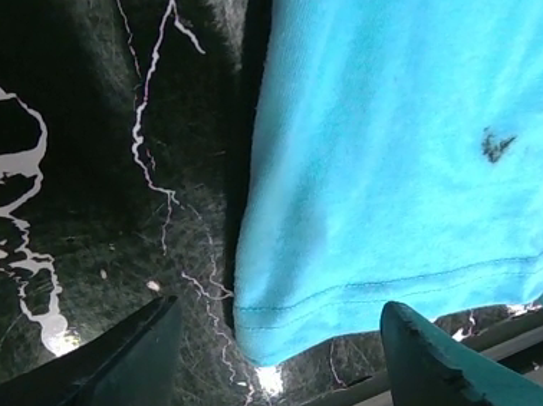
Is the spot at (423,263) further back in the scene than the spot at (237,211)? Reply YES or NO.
YES
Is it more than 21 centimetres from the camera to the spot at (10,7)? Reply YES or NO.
NO
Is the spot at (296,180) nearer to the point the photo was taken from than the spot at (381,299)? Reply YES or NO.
YES
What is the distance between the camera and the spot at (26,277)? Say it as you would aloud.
fifteen centimetres
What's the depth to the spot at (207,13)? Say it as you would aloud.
thirteen centimetres
